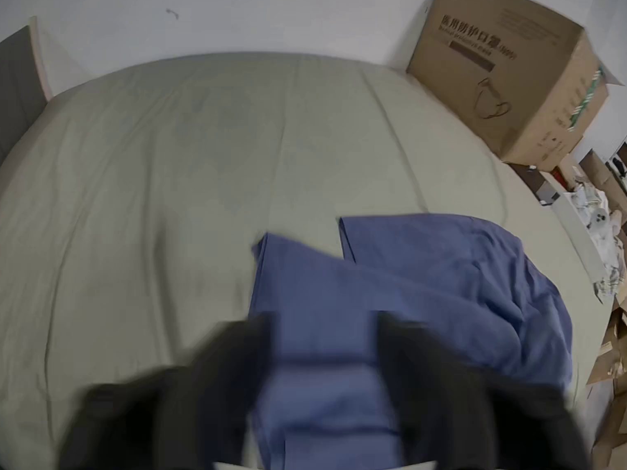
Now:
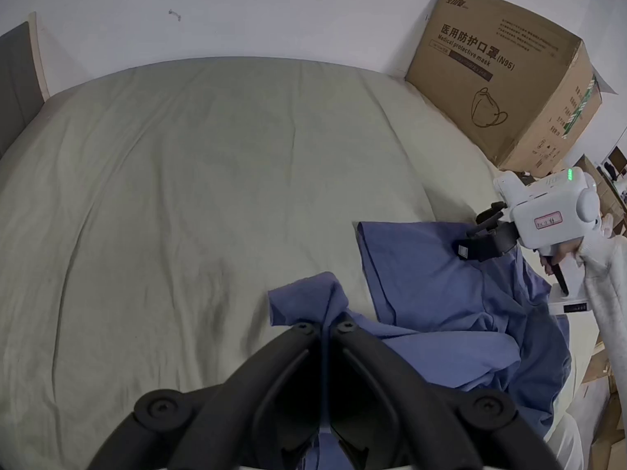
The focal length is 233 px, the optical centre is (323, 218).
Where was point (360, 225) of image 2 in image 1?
[341, 220]
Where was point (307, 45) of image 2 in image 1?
[305, 39]
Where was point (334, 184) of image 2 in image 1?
[321, 178]
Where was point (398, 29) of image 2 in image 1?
[398, 21]
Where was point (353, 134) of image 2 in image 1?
[345, 127]
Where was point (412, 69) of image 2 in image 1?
[414, 60]
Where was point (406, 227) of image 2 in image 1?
[394, 222]
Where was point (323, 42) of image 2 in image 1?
[321, 35]
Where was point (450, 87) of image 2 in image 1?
[452, 79]
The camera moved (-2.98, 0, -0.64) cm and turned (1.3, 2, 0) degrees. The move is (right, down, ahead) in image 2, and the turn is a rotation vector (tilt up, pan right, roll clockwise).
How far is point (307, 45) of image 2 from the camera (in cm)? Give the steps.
Same point in image 1: (305, 39)
Lens distortion: too large to triangulate
Estimated depth ≈ 68.8 cm
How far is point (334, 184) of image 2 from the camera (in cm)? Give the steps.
Same point in image 1: (321, 178)
Lens distortion: small
Corrected for the turn = (321, 178) rotated by (-1.3, -2, 0) degrees = (313, 183)
Disparity in x = 313 - 334 = -21 px
Pixels from centre = 313 - 323 = -10 px
Depth = (focal length × move right - pixels from centre × move ahead) / disparity = (233 × (-2.98) - (-10) × (-0.64)) / (-21) = (-694.34 - 6.4) / (-21) = -700.74 / (-21) = 33.4 cm
